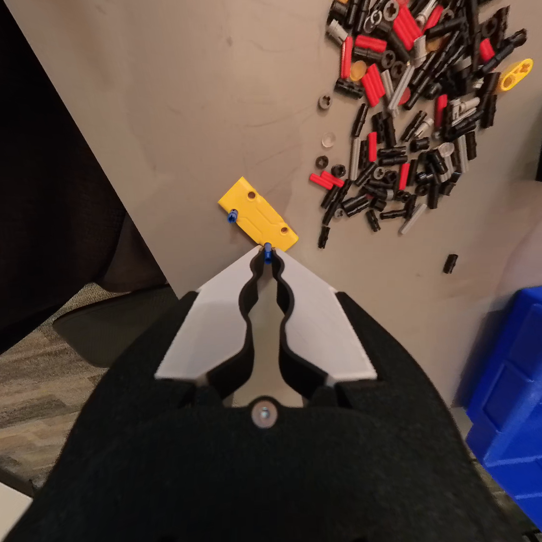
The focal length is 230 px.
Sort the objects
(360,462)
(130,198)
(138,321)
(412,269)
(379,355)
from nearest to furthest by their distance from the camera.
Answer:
(360,462) < (379,355) < (130,198) < (412,269) < (138,321)

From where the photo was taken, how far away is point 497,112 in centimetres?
13.6

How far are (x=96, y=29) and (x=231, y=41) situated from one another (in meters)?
0.07

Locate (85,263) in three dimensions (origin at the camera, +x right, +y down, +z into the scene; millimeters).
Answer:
(-177, -7, 217)

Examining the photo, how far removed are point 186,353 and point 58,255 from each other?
0.20m

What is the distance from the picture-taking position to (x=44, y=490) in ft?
0.14

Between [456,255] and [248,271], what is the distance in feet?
0.56

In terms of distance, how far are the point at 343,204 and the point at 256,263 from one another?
0.08m

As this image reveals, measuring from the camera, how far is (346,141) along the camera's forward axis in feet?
0.46

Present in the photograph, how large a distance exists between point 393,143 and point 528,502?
13.92 inches

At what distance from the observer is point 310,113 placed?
5.22 inches

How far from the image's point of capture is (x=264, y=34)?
116 mm

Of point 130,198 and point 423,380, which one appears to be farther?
point 130,198

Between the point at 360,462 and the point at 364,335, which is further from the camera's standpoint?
the point at 364,335

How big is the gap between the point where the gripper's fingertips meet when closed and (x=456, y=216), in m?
0.14

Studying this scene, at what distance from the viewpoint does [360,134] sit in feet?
0.45

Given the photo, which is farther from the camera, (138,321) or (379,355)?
(138,321)

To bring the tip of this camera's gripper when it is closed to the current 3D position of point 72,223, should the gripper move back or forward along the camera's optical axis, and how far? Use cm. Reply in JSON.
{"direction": "forward", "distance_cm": 3.8}

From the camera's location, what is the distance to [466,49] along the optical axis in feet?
0.39

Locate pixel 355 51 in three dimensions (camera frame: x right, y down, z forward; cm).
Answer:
(4.3, -11.3, 11.7)

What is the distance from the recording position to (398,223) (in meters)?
0.17

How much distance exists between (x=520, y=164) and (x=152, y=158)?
23.8 cm

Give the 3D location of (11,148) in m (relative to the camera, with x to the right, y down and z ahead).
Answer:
(-0.161, -0.076, 0.141)

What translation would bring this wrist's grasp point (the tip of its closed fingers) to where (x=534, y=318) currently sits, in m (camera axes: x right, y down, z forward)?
(0.199, 0.051, 0.019)

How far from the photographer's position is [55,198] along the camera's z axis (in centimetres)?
17.4

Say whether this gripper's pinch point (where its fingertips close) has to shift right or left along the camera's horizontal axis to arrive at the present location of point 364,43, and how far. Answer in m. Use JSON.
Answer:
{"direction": "right", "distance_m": 0.048}

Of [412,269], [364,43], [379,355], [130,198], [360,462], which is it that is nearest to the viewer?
[360,462]
